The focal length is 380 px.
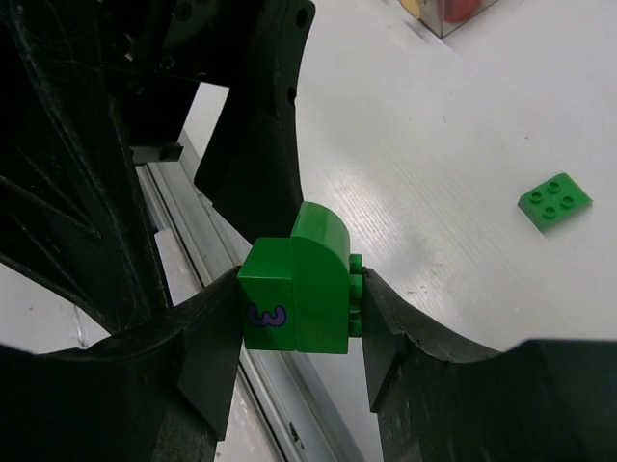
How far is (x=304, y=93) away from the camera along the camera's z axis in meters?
0.44

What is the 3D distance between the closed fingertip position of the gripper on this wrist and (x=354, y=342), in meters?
0.21

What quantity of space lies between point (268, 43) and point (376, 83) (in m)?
0.29

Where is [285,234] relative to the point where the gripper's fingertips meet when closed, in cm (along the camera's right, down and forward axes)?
(-0.8, -1.6, 1.4)

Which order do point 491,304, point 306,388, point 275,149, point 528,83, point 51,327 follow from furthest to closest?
point 51,327, point 528,83, point 306,388, point 491,304, point 275,149

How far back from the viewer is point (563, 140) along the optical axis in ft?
1.10

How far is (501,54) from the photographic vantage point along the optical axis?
382mm

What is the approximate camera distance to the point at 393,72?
0.41m

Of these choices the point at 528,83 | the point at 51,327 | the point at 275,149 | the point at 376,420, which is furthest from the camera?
the point at 51,327

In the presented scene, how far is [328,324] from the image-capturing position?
0.13 m

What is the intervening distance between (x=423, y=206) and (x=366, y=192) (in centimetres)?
5.7

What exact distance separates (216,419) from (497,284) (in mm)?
278

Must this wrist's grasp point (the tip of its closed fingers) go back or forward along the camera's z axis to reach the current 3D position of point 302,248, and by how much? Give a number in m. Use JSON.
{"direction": "back", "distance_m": 0.028}

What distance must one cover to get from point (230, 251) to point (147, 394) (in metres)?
0.35

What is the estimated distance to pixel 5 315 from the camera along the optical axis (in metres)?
0.47

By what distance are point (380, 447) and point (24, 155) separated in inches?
4.82

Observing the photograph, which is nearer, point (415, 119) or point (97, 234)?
point (97, 234)

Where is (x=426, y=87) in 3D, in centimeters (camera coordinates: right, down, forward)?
(11.5, -14.8, 39.5)

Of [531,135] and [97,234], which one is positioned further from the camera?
[531,135]

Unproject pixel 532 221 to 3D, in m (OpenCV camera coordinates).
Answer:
(0.184, -0.006, 0.321)

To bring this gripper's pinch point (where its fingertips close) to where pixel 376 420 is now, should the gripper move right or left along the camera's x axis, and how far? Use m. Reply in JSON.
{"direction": "right", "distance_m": 0.021}

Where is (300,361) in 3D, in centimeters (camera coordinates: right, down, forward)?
(-1.5, 12.1, 34.4)

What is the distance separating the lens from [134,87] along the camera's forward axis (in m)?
0.14

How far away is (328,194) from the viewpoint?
38.8 centimetres

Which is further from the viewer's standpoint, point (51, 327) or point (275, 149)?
point (51, 327)

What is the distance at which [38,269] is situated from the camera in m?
0.10

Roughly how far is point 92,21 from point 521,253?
327 millimetres
